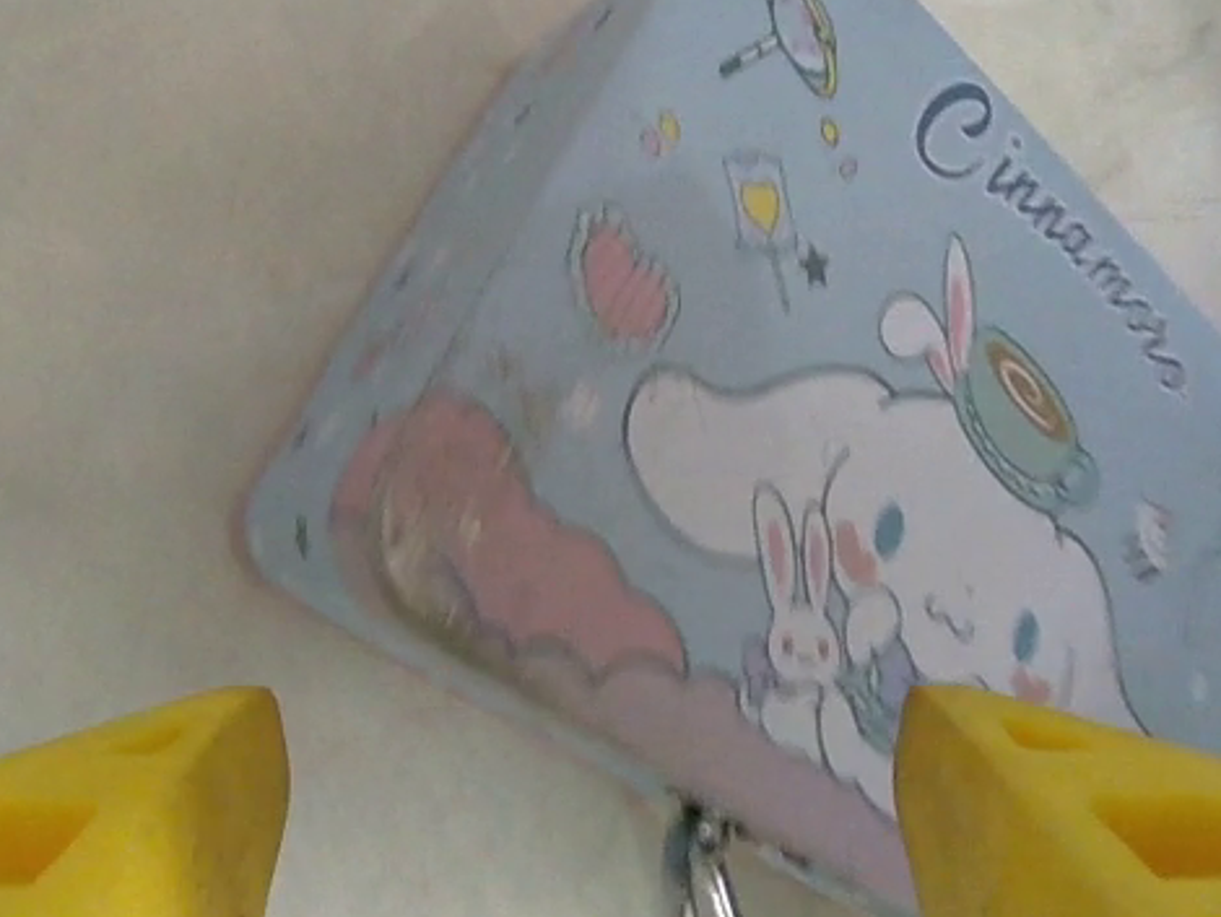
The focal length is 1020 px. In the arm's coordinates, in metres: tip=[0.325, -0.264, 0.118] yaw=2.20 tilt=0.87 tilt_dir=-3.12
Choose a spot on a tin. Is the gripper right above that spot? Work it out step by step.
Tin: pixel (806, 328)
Spot straight below the gripper: (265, 675)
Gap right in the picture ≈ 0.051 m
Gap up in the picture ≈ 0.050 m
Picture right, in the arm's axes = (cos(yaw), sin(yaw)) = (cos(2.20), sin(2.20)) = (-0.589, 0.808)
Picture up, in the arm's axes = (-sin(yaw), cos(yaw)) = (-0.808, -0.589)
Move = gap right · picture right + gap up · picture up = 0.051 · (-0.589, 0.808) + 0.050 · (-0.808, -0.589) = (-0.070, 0.012) m
Goal = tip + move = (0.325, -0.264) + (-0.070, 0.012) = (0.255, -0.252) m
Length of the move = √((-0.070)² + 0.012²) = 0.071 m
Lined up (within 0.02 m)? 0.071 ≥ 0.02, so no
